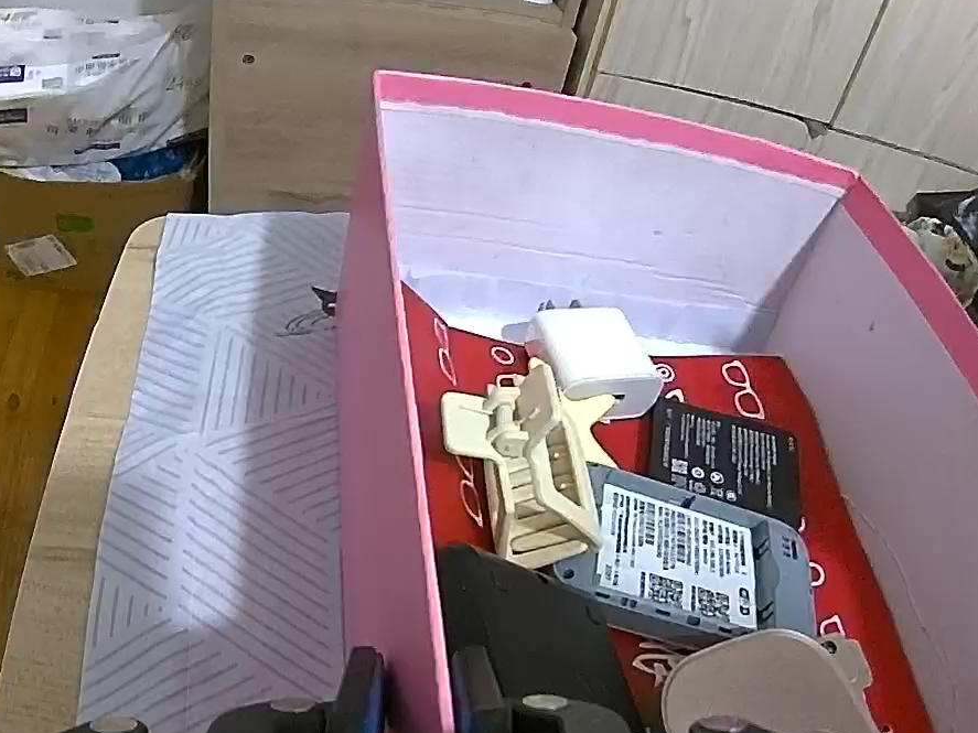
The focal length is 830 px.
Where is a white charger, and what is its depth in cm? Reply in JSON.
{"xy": [593, 354], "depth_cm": 30.4}
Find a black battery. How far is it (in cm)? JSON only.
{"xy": [710, 454], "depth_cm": 29.9}
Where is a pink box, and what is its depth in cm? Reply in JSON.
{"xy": [495, 200], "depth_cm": 29.6}
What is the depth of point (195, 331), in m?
0.315
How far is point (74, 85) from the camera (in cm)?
96.9
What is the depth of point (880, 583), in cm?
27.8
